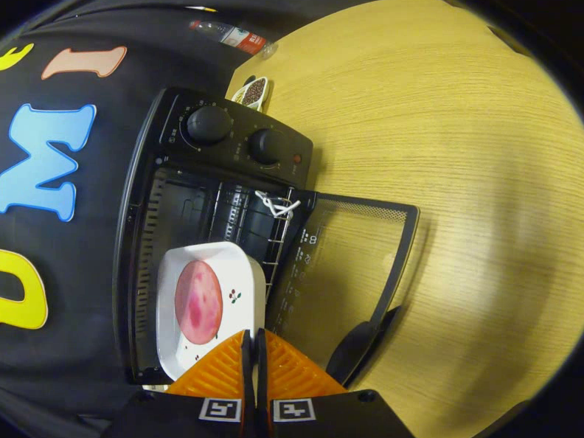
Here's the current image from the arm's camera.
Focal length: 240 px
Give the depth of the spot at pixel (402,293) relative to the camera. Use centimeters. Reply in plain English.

Seen from the camera, the spot at pixel (402,293) lies at a depth of 18.3 cm.

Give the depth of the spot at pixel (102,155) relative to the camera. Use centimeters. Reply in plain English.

Seen from the camera, the spot at pixel (102,155) lies at a depth of 46.6 cm.

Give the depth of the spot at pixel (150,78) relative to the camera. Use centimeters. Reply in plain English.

Seen from the camera, the spot at pixel (150,78) lies at a depth of 50.5 cm.

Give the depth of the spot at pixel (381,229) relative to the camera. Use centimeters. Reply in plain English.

Seen from the camera, the spot at pixel (381,229) lies at a depth of 19.5 cm.

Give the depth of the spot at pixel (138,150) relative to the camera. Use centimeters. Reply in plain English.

Seen from the camera, the spot at pixel (138,150) lies at a depth of 14.7 cm.

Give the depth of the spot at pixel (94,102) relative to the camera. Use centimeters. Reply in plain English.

Seen from the camera, the spot at pixel (94,102) lies at a depth of 41.9 cm.

